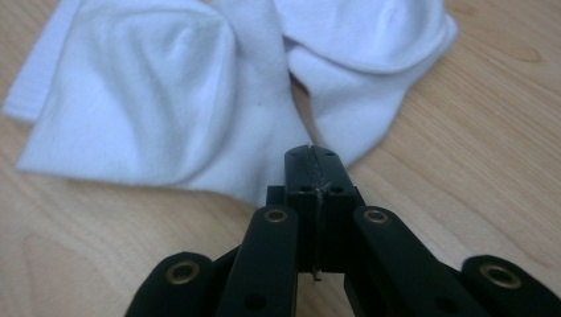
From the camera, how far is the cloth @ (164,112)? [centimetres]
9.2 cm.
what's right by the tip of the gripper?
some white fabric, looks like socks
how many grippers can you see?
there's just one gripper.
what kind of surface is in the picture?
a light wood-grain tabletop
